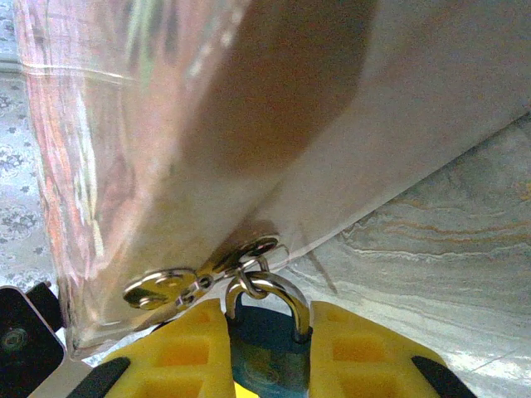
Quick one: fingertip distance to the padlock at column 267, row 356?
1.1 centimeters
